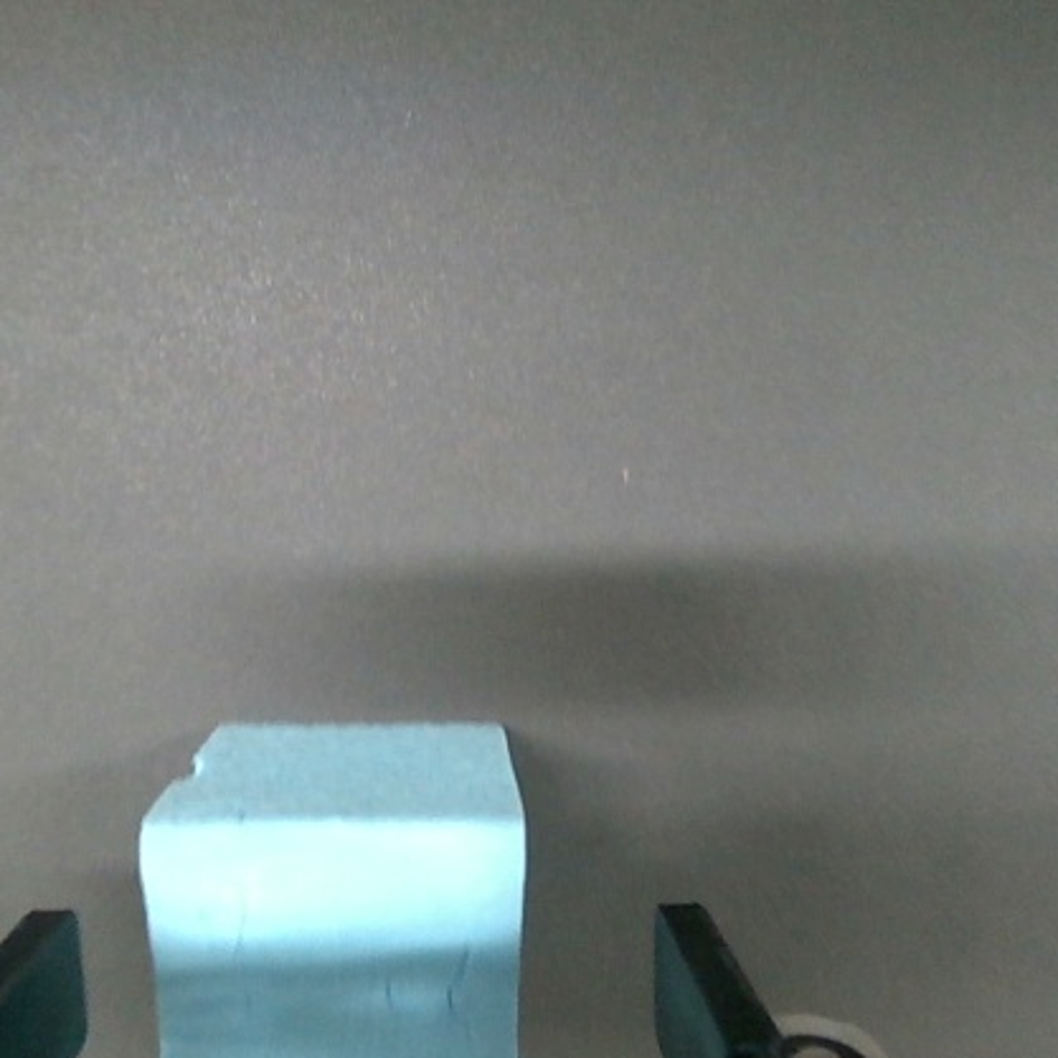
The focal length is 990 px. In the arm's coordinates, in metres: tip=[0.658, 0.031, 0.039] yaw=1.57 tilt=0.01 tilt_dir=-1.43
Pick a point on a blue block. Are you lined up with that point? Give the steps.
Blue block: pixel (336, 957)
Going straight down, the gripper lands at: (372, 971)
Gap right in the image ≈ -0.004 m
Gap up in the image ≈ 0.012 m
Image right, in the arm's axes = (cos(yaw), sin(yaw)) = (cos(1.57), sin(1.57)) = (0.001, 1.000)
Image up, in the arm's axes = (-sin(yaw), cos(yaw)) = (-1.000, 0.001)
Move = gap right · image right + gap up · image up = -0.004 · (0.001, 1.000) + 0.012 · (-1.000, 0.001) = (-0.012, -0.004) m
Target = tip + move = (0.658, 0.031) + (-0.012, -0.004) = (0.646, 0.027) m
Length of the move = √((-0.012)² + (-0.004)²) = 0.013 m
Lined up (within 0.02 m)? 0.013 < 0.02, so yes
